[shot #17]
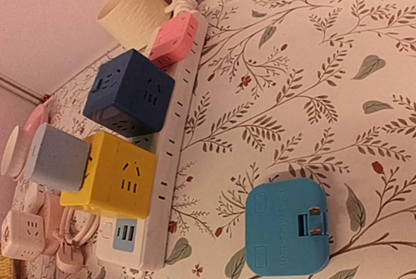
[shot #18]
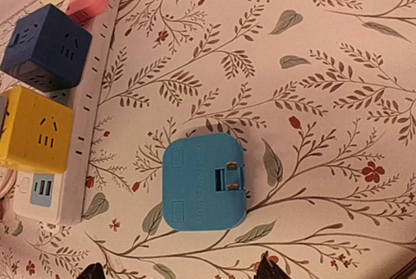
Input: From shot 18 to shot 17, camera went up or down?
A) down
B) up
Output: B
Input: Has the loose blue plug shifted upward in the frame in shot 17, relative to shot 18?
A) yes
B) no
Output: B
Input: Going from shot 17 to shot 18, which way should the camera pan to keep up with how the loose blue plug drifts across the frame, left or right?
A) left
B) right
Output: A
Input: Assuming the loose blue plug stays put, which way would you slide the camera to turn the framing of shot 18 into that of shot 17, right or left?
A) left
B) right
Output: A
